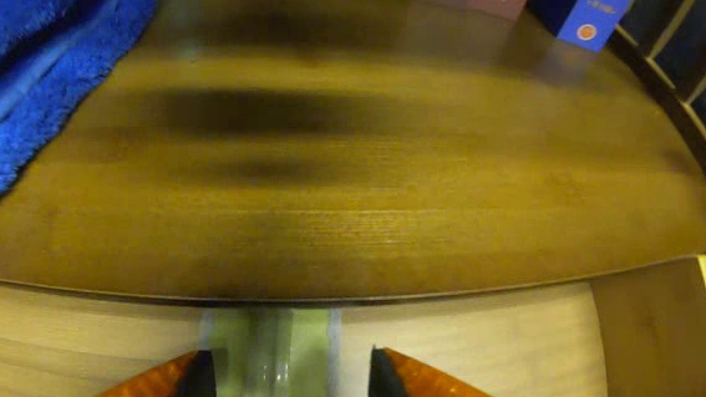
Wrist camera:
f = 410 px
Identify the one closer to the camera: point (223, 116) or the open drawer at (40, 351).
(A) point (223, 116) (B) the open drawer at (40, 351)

(A) point (223, 116)

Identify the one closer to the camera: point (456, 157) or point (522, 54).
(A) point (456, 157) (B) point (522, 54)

(A) point (456, 157)

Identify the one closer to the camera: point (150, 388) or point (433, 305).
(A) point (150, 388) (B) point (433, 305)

(A) point (150, 388)

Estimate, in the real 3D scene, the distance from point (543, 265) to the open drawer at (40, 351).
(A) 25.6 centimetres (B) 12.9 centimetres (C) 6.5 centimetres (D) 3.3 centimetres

(A) 25.6 centimetres

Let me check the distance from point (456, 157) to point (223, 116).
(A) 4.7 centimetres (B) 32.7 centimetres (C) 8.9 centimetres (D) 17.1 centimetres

(C) 8.9 centimetres

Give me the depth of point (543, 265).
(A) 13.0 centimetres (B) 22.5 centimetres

(A) 13.0 centimetres

